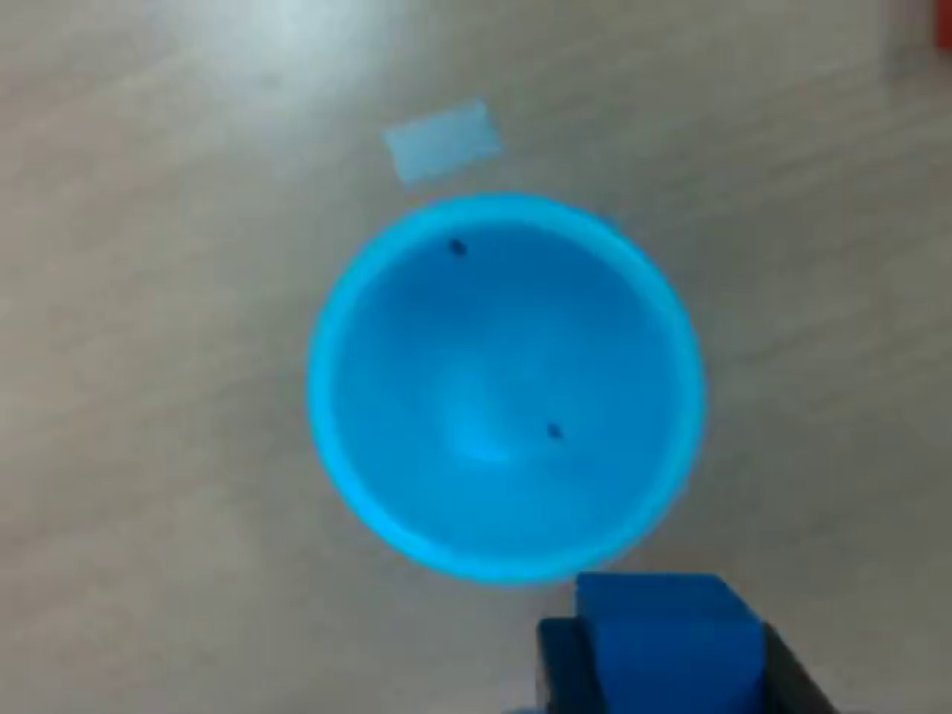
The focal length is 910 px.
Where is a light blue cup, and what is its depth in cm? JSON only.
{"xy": [507, 383], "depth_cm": 29.8}
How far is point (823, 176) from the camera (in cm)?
28.4
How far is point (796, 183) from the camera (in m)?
0.28
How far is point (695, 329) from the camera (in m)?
0.30
